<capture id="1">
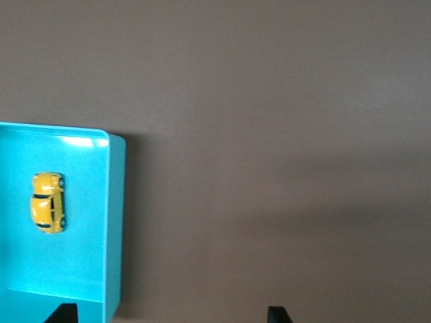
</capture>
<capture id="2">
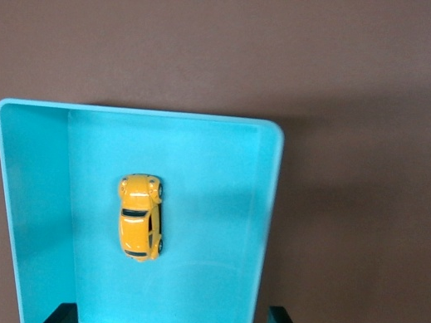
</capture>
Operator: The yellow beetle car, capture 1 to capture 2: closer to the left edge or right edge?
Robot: right edge
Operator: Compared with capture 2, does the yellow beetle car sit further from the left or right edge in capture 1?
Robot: right
